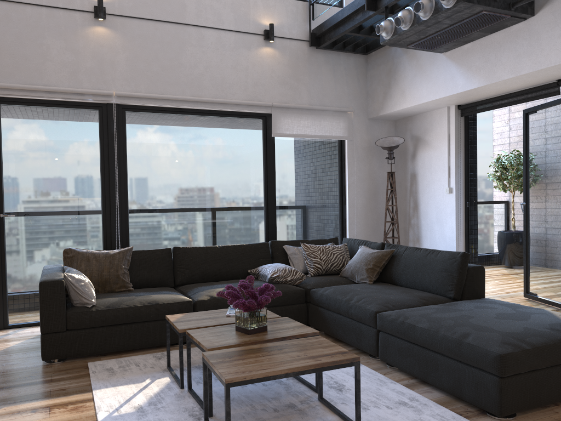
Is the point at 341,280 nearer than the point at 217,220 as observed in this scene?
Yes

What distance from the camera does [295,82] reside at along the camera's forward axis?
5371mm

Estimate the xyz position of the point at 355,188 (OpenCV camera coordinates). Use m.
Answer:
(0.89, -0.34, 5.73)

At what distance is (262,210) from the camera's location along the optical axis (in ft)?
17.5

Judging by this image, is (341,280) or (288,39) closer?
(341,280)

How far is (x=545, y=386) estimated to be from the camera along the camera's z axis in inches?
95.7

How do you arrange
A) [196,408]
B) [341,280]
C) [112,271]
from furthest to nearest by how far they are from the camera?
[341,280] → [112,271] → [196,408]

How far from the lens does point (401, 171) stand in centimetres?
585

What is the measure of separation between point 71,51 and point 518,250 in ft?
22.0

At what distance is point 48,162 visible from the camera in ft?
14.6

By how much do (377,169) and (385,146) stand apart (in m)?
0.33

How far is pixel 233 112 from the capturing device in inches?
202

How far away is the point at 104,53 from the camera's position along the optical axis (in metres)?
4.55

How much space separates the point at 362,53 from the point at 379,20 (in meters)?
0.98

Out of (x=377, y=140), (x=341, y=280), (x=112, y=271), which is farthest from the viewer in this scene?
(x=377, y=140)

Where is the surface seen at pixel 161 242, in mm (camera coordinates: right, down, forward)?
(-1195, 248, 4893)

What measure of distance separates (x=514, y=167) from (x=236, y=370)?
692cm

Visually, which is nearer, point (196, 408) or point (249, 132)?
point (196, 408)

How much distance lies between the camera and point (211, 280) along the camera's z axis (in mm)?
4450

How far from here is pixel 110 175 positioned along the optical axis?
4.63 metres

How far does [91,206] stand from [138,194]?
0.45 m

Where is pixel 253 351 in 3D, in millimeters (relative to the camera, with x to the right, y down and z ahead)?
(-132, 651, 2368)

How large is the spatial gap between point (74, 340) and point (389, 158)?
3828 millimetres
